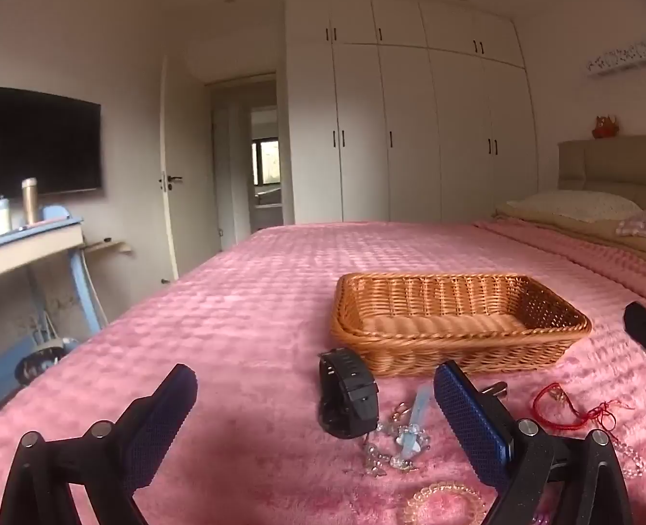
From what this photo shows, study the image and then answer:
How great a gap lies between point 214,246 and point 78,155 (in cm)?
192.6

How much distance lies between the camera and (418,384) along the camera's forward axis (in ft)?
0.85

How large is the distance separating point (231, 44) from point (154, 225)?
1937 mm

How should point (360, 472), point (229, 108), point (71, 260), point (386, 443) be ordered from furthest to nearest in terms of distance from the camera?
point (229, 108)
point (71, 260)
point (386, 443)
point (360, 472)

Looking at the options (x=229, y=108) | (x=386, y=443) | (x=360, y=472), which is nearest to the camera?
(x=360, y=472)

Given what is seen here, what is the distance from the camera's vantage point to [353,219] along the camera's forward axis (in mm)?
2194

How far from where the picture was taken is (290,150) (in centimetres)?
208.9

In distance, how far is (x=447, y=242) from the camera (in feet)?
3.03

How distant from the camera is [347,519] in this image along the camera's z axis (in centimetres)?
12.6

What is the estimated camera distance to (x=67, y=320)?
1.11 meters

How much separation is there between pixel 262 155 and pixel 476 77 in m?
3.22

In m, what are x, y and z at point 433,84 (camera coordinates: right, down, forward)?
(0.854, -1.394, 1.908)

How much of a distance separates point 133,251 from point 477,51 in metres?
3.09

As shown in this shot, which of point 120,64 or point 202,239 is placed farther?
point 202,239

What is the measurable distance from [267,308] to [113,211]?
1.72 metres

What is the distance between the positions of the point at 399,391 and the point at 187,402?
212mm

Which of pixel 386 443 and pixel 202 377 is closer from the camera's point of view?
pixel 386 443

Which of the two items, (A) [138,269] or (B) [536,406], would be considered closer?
(B) [536,406]

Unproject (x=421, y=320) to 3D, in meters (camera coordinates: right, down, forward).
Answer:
(0.131, 0.076, 0.375)

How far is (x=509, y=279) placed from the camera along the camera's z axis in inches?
15.01

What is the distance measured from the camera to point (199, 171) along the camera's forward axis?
260.2 centimetres

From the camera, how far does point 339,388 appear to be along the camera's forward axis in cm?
21.2

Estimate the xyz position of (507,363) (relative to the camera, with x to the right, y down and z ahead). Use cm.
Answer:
(19.1, 10.0, 25.0)
